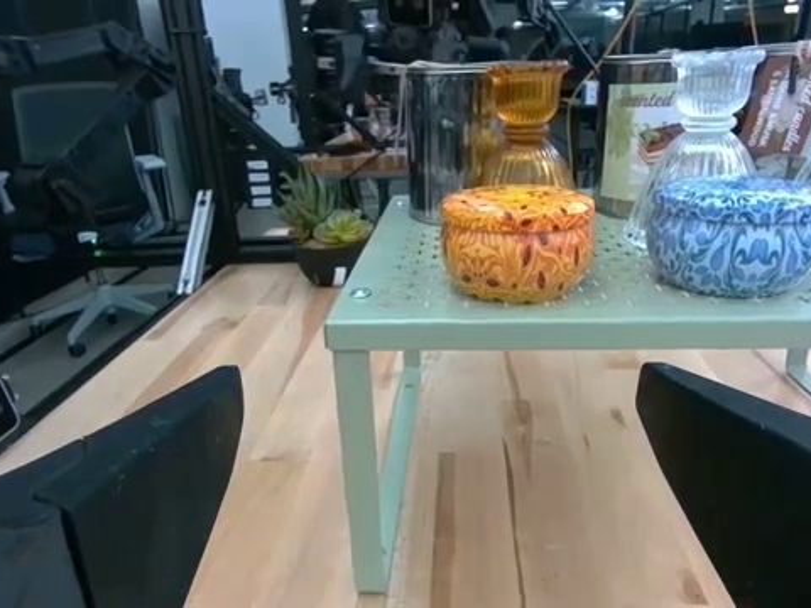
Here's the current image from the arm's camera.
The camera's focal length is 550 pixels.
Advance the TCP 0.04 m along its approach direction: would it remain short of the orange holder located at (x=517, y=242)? Yes
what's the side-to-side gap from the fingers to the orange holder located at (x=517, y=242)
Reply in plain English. The sideways correction needed to align the end effector with the orange holder located at (x=517, y=242) is 2.7 cm right.
